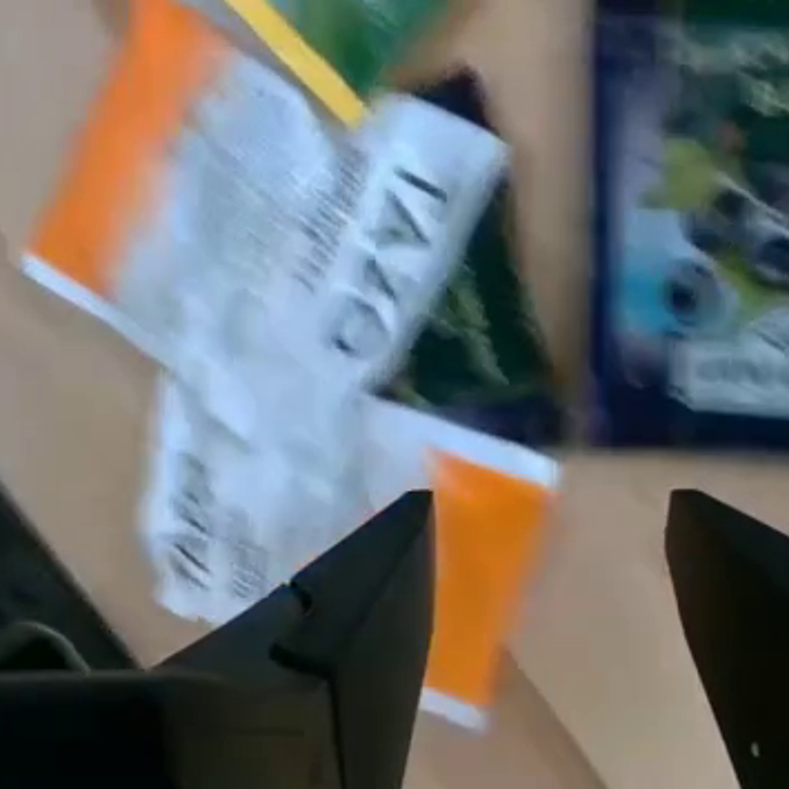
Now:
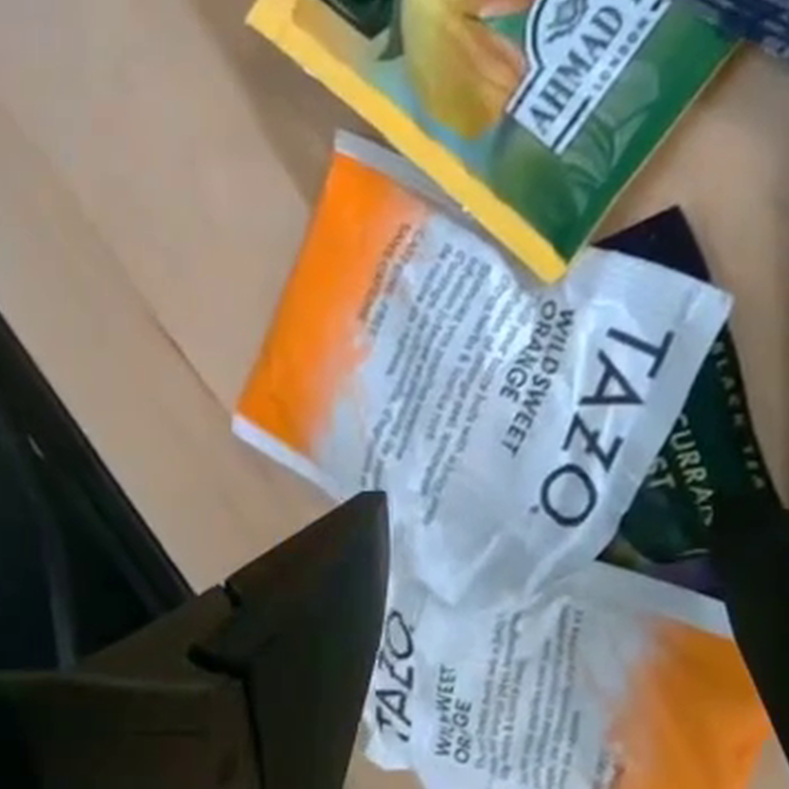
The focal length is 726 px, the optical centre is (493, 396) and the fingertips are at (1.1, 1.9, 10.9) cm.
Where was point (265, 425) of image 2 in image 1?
[56, 263]
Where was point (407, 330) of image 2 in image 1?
[208, 164]
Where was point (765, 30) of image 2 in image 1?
out of view
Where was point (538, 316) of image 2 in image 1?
[336, 157]
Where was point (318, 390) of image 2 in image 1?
[117, 227]
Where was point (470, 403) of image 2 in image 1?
[268, 239]
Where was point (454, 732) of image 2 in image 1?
[251, 577]
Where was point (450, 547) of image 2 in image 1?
[244, 383]
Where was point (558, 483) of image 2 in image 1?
[351, 320]
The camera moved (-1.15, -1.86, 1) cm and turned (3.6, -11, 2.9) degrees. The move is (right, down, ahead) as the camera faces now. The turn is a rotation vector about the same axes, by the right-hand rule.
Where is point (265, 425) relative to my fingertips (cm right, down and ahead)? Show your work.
Same point in image 1: (56, 263)
Lens distortion: small
Corrected for the turn = (56, 263) rotated by (-3.6, 11, -2.9) degrees = (226, 336)
Disparity in y = 336 − 425 = -89 px
Pixels from centre = 336 − 396 = -60 px
Depth = (focal length × move down − pixels from centre × move ahead) ÷ disparity = (726 × (-1.86) − (-60) × 1) ÷ (-89) = (-1350.36 − (-60)) ÷ (-89) = -1290.36 ÷ (-89) = 14.5 cm
Right of the camera = (x − centre x) × depth ÷ focal length = (265 − 493) × 14.5 ÷ 726 = -4.6 cm
Down from the camera = (y − centre y) × depth ÷ focal length = (425 − 396) × 14.5 ÷ 726 = 0.6 cm
From the fingertips = (right, down, depth) − fingertips = (-4.6, 0.6, 14.5) − (1.1, 1.9, 10.9) = (-5.7, -1.3, 3.6) cm
If I closed now, would that point be between the fingertips? no
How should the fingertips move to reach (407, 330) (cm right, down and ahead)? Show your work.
Same point in image 1: (208, 164)
Lens distortion: small
Corrected for the turn = (208, 164) rotated by (-3.6, 11, -2.9) degrees = (353, 235)
Disparity in y = 235 − 330 = -95 px
Pixels from centre = 235 − 396 = -161 px
Depth = (focal length × move down − pixels from centre × move ahead) ÷ disparity = (726 × (-1.86) − (-161) × 1) ÷ (-95) = (-1350.36 − (-161)) ÷ (-95) = -1189.36 ÷ (-95) = 12.5 cm
Right of the camera = (x − centre x) × depth ÷ focal length = (407 − 493) × 12.5 ÷ 726 = -1.5 cm
Down from the camera = (y − centre y) × depth ÷ focal length = (330 − 396) × 12.5 ÷ 726 = -1.1 cm
From the fingertips = (right, down, depth) − fingertips = (-1.5, -1.1, 12.5) − (1.1, 1.9, 10.9) = (-2.6, -3.0, 1.6) cm
If I closed now, would that point be between the fingertips? no
